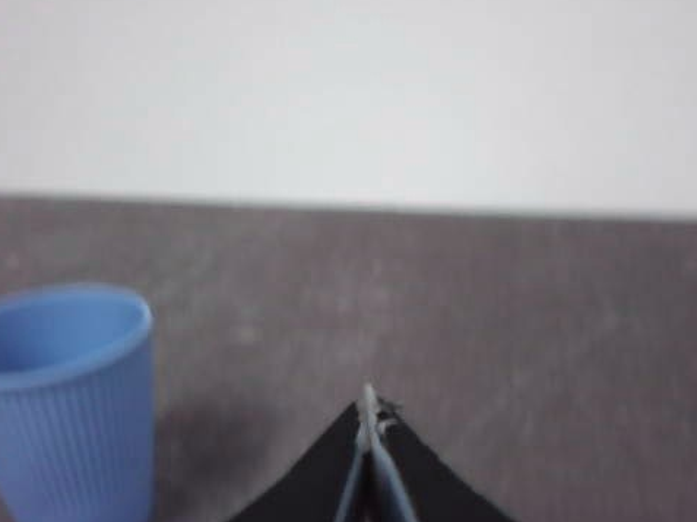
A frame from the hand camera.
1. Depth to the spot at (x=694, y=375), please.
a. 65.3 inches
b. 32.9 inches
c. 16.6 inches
c
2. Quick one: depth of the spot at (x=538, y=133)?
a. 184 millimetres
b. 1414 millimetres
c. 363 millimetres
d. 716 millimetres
d
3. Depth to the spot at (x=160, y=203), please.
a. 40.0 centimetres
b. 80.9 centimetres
b
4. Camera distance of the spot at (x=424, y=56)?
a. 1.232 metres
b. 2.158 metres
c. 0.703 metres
c
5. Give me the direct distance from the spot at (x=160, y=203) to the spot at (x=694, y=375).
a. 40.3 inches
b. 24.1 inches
b
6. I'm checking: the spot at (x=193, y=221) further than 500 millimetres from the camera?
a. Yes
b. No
a
